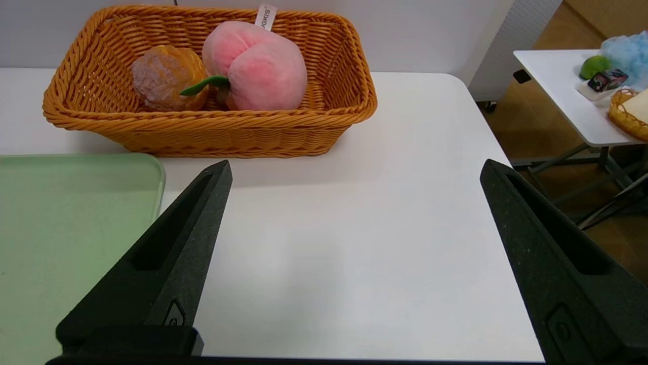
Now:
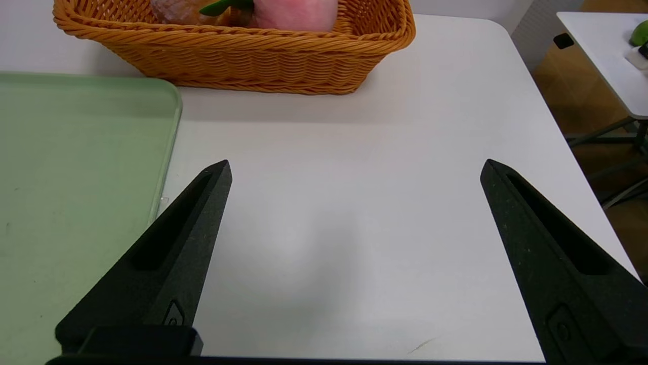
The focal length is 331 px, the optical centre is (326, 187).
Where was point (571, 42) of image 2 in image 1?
[528, 78]
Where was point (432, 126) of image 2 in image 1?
[401, 181]
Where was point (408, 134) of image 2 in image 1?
[379, 189]
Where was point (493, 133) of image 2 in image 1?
[457, 182]
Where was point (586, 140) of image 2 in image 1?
[556, 162]
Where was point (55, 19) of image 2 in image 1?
[45, 113]
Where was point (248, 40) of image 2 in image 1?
[225, 122]
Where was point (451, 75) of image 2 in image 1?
[416, 129]
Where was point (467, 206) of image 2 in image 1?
[437, 257]
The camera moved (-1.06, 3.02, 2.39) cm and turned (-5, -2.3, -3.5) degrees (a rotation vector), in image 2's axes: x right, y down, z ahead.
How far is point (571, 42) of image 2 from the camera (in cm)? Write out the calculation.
In image 1: (528, 78)
Lens distortion: small
Corrected for the turn = (528, 78) rotated by (5, 2.3, 3.5) degrees = (561, 55)
Shift in y = 55 − 42 = 13 px
Pixels from centre = 55 − 187 = -132 px
Depth = (focal length × move down − pixels from centre × move ahead) / shift = (331 × 3.02 − (-132) × 2.39) / 13 = (999.62 − (-315.48)) / 13 = 1315.1 / 13 = 101.2 cm
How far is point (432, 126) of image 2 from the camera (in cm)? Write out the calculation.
In image 1: (401, 181)
Lens distortion: small
Corrected for the turn = (401, 181) rotated by (5, 2.3, 3.5) degrees = (417, 157)
Shift in y = 157 − 126 = 31 px
Pixels from centre = 157 − 187 = -30 px
Depth = (focal length × move down − pixels from centre × move ahead) / shift = (331 × 3.02 − (-30) × 2.39) / 31 = (999.62 − (-71.7)) / 31 = 1071.32 / 31 = 34.6 cm
